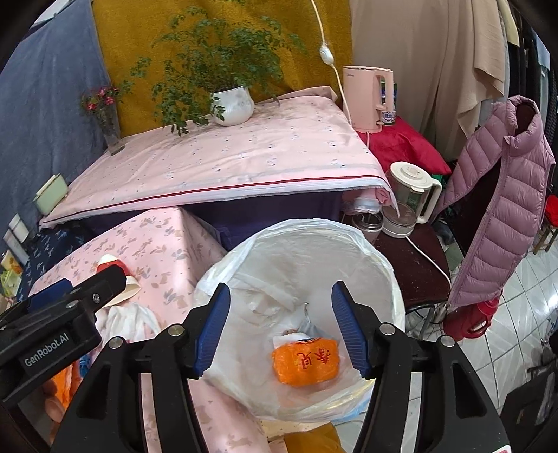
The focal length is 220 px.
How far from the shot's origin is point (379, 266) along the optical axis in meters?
0.251

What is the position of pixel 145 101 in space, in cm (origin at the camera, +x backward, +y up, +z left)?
(-85.5, 67.2, 70.7)

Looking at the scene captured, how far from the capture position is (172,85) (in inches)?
20.27

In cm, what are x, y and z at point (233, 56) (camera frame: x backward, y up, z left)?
(-52.9, 54.7, 14.7)

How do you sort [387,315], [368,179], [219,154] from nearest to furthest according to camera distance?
[387,315], [368,179], [219,154]

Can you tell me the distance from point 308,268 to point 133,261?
0.322 metres

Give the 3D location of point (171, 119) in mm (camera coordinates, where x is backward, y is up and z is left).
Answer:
(-578, 348, 346)

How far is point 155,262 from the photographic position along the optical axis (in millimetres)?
324

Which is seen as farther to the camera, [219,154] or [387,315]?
[219,154]

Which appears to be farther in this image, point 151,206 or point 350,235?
point 151,206

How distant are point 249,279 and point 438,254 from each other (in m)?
0.610

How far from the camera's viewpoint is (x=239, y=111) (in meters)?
0.666

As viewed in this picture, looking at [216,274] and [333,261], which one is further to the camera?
[333,261]

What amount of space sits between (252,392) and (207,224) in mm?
515

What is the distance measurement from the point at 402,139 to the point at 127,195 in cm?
85.3

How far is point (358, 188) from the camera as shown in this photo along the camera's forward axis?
0.371m

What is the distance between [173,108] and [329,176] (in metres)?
0.538

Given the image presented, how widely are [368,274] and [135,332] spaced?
0.341 meters

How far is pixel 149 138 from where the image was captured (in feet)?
2.837

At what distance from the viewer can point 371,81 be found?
54.4cm

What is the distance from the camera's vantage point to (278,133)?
57.7 cm

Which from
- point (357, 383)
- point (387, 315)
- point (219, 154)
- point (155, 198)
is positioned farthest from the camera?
point (219, 154)

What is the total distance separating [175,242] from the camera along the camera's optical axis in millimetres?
359
